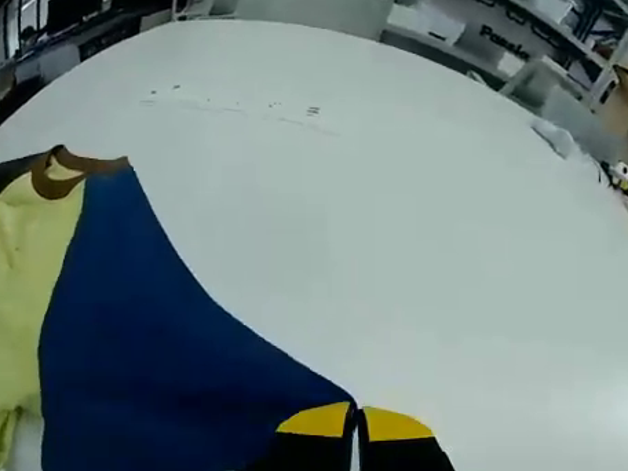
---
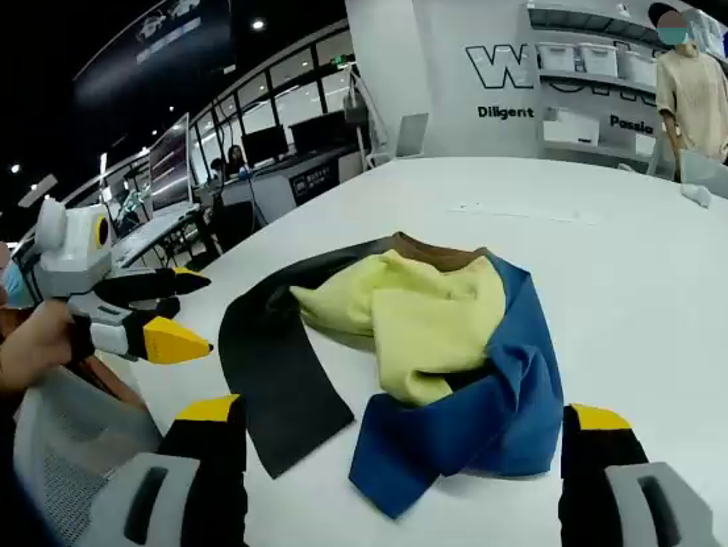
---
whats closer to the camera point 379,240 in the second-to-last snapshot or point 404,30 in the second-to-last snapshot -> Point 379,240 in the second-to-last snapshot.
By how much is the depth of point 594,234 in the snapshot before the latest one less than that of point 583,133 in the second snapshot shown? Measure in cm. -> 109.1 centimeters.
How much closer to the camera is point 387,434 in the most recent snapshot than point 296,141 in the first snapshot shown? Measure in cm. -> 10.0 centimeters.
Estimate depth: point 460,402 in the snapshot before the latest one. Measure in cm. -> Approx. 13.7 centimeters.
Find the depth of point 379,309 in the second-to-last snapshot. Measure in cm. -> Approx. 17.3 centimeters.
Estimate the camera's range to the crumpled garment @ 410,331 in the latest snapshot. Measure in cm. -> Approx. 20.9 centimeters.
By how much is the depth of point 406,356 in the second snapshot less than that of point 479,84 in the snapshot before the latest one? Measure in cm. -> 49.3 centimeters.
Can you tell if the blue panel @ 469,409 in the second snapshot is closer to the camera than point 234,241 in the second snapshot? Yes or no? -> Yes.
